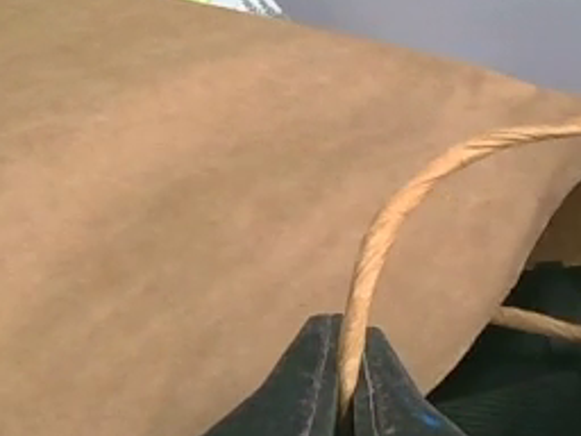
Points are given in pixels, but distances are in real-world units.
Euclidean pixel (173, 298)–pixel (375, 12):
61.5 centimetres.
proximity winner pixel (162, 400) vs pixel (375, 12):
Pixel (162, 400).
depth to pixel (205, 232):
19.5 centimetres.
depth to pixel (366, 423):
9.8 centimetres.
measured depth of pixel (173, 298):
18.3 centimetres.
